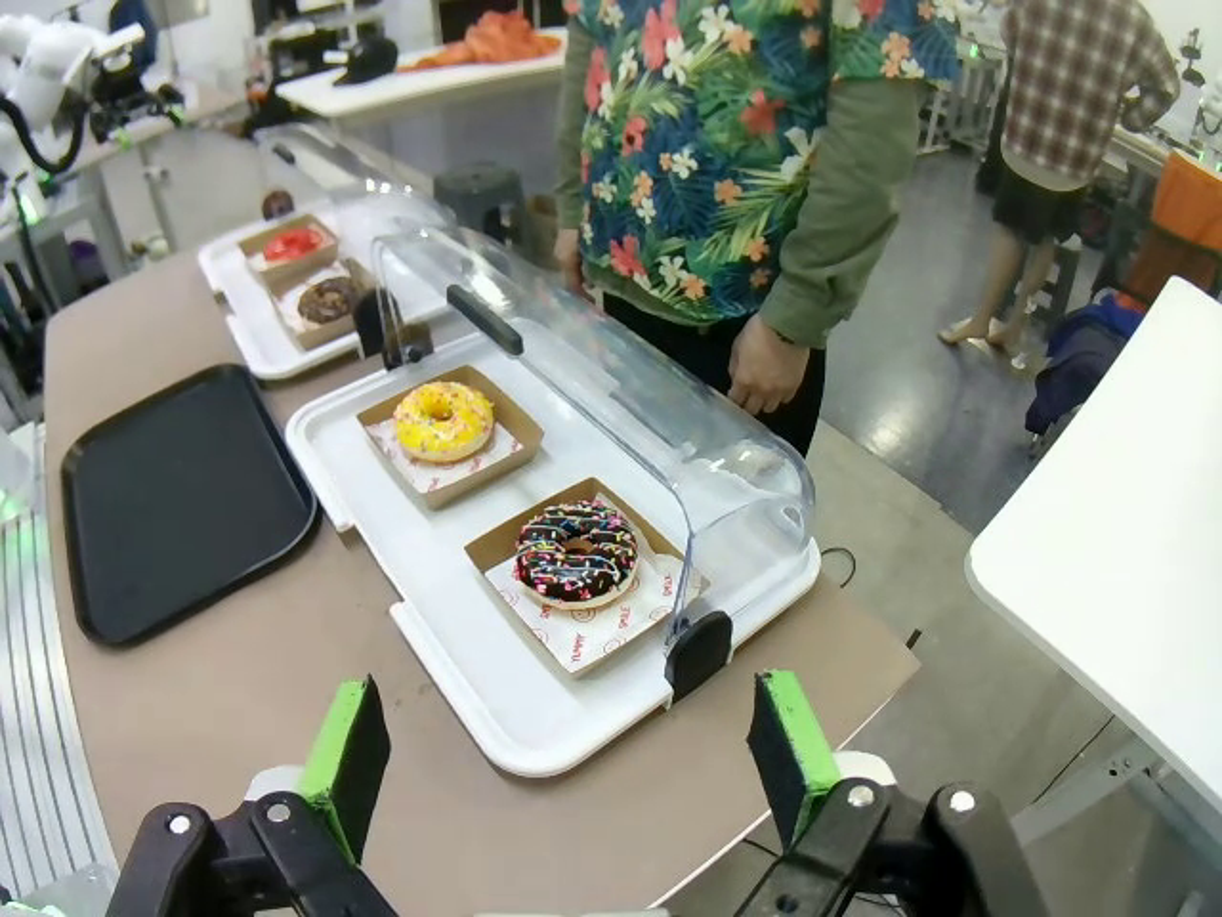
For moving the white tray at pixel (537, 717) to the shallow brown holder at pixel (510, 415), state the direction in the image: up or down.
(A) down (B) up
B
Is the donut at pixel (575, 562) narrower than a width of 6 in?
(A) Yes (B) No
A
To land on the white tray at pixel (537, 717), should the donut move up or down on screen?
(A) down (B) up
A
